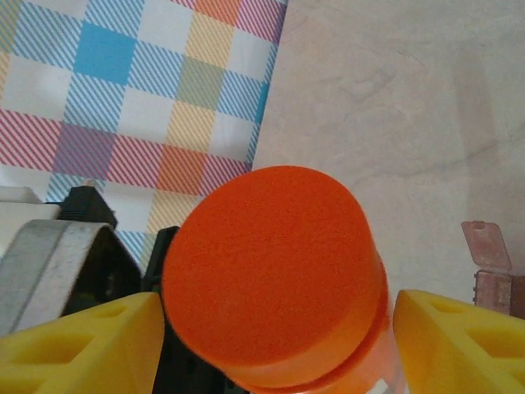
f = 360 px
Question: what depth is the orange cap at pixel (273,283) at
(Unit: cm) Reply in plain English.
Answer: The distance between the lens and the orange cap at pixel (273,283) is 7.7 cm.

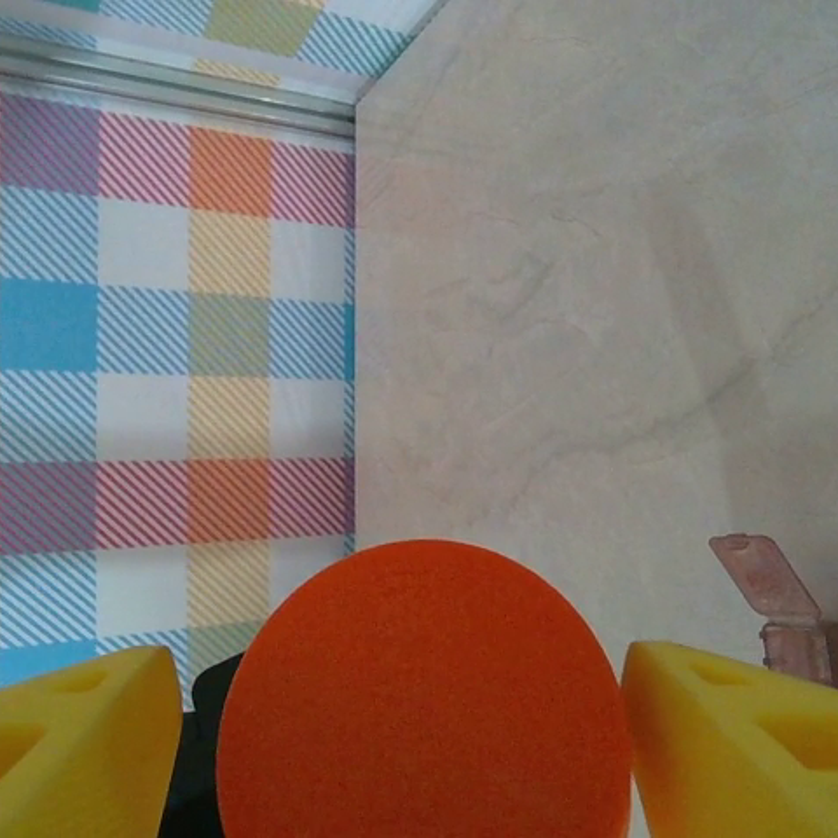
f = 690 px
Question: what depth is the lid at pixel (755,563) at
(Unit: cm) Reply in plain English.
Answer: The distance between the lens and the lid at pixel (755,563) is 25.3 cm.

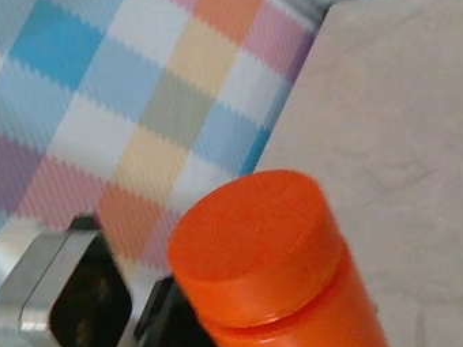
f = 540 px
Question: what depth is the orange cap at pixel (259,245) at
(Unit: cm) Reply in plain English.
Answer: The distance between the lens and the orange cap at pixel (259,245) is 14.5 cm.

